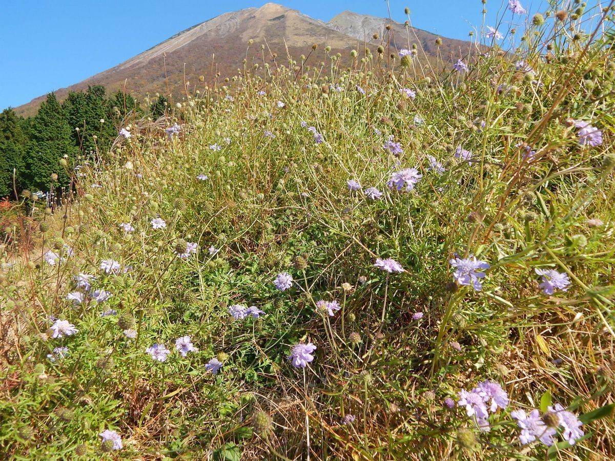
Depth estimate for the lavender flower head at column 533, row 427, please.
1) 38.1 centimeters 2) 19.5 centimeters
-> 1)
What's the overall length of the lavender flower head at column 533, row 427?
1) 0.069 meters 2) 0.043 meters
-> 2)
